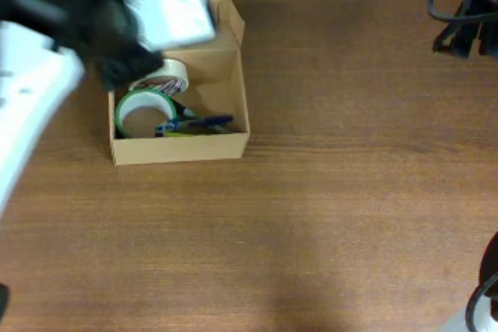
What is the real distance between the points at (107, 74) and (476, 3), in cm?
40.2
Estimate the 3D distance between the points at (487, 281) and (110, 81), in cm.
37.9
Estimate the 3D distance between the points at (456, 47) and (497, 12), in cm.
5.2
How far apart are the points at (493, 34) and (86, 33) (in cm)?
44.3
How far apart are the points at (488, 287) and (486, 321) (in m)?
0.039
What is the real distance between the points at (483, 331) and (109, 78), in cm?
40.6
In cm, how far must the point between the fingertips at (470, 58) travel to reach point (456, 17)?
8.0
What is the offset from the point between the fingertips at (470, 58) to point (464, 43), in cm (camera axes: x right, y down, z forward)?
-4.6, -0.8, -8.2
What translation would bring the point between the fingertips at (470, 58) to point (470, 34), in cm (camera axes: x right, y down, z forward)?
-4.2, -1.6, -8.7
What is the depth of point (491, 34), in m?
0.667
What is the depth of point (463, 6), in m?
0.695
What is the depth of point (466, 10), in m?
0.687
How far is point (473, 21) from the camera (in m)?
0.688
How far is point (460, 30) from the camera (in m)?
0.685
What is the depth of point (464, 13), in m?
0.688
